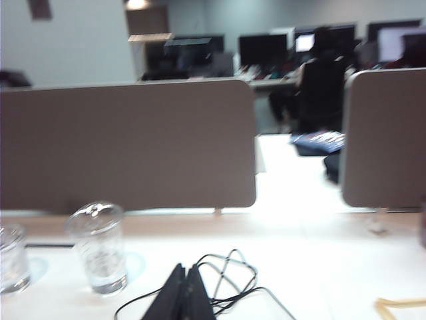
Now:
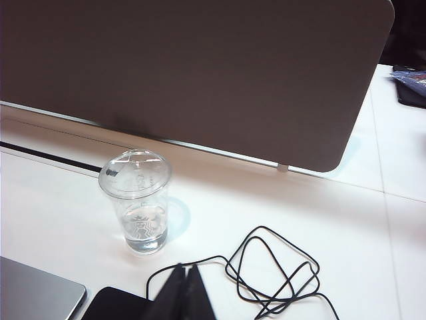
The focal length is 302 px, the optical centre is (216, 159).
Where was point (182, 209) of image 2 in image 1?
[137, 258]
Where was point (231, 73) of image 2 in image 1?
[161, 143]
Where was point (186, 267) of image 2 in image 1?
[147, 297]
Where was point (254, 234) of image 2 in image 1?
[202, 261]
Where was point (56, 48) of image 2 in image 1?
[14, 151]
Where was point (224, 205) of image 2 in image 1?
[174, 247]
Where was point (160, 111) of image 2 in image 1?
[109, 186]
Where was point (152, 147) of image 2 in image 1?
hidden
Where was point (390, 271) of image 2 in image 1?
[309, 260]
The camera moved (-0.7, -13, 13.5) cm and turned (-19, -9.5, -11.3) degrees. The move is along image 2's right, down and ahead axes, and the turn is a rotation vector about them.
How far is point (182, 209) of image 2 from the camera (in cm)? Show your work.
In image 1: (137, 258)
Lens distortion: small
Without the rotation = (137, 258) rotated by (19, 9.5, 11.3) degrees = (184, 142)
Shift in y = 142 − 209 = -67 px
Pixels from centre = 142 − 159 = -17 px
Depth = (focal length × move down − pixels from centre × move ahead) ÷ shift = (302 × (-13) − (-17) × 13.5) ÷ (-67) = (-3926 − (-229.5)) ÷ (-67) = -3696.5 ÷ (-67) = 55.2 cm
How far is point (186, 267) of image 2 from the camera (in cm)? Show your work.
In image 1: (147, 297)
Lens distortion: small
Without the rotation = (147, 297) rotated by (19, 9.5, 11.3) degrees = (188, 177)
Shift in y = 177 − 267 = -90 px
Pixels from centre = 177 − 159 = 18 px
Depth = (focal length × move down − pixels from centre × move ahead) ÷ shift = (302 × (-13) − 18 × 13.5) ÷ (-90) = (-3926 − 243) ÷ (-90) = -4169 ÷ (-90) = 46.3 cm
